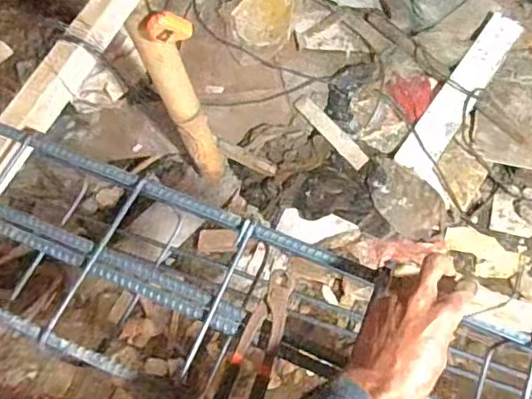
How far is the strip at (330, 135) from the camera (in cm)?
153.9
